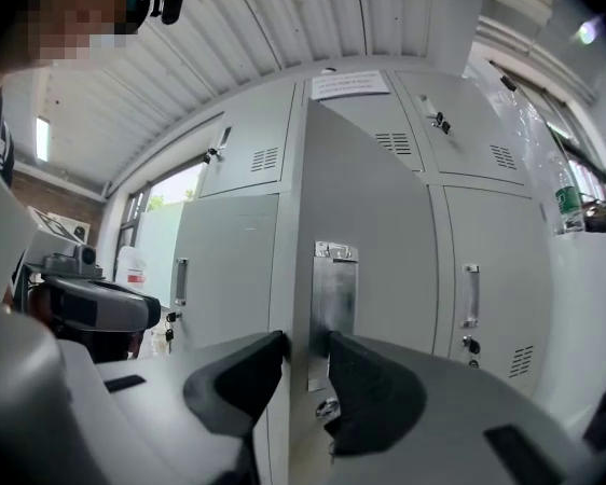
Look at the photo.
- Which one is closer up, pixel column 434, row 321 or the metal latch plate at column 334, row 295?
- The metal latch plate at column 334, row 295.
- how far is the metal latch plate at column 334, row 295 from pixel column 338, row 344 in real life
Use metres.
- 0.034 metres.
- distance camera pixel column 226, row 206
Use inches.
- 13.5 inches.
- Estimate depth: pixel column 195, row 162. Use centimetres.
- 172.1 centimetres.
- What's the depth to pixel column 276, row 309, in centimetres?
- 27.7 centimetres.
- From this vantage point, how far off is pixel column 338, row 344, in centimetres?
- 8.5 centimetres.
